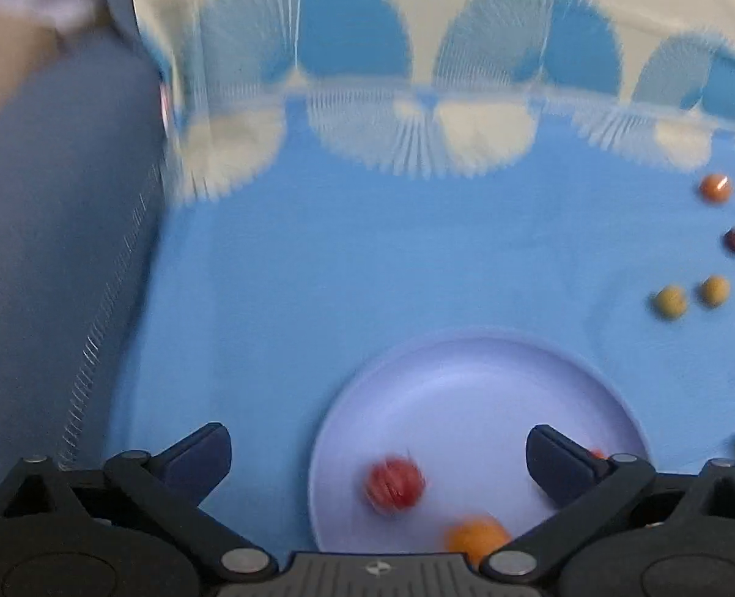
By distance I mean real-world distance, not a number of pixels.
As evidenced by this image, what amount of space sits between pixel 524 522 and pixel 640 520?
0.165 meters

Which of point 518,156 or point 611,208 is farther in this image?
point 518,156

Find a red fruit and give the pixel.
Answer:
[394,483]

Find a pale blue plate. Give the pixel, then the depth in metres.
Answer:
(475, 393), 0.272 metres

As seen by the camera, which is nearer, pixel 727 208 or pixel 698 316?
pixel 698 316

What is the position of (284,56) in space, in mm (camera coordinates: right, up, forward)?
(-96, 274, 457)

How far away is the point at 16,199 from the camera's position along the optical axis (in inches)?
8.89

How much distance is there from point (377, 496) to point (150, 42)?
1.676ft

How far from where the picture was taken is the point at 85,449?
0.230 meters

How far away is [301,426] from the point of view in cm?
27.0

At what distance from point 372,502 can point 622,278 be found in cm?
27.5

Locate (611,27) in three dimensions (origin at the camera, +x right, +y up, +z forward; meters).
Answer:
(0.319, 0.367, 0.463)

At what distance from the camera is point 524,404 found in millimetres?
265

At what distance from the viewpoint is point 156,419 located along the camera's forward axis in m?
0.267

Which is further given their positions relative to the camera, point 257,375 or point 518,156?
point 518,156

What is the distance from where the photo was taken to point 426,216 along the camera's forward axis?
39.9cm

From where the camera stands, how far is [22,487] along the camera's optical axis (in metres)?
0.069

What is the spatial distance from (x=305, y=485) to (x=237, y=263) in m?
0.198

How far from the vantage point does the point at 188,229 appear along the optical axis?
397 mm
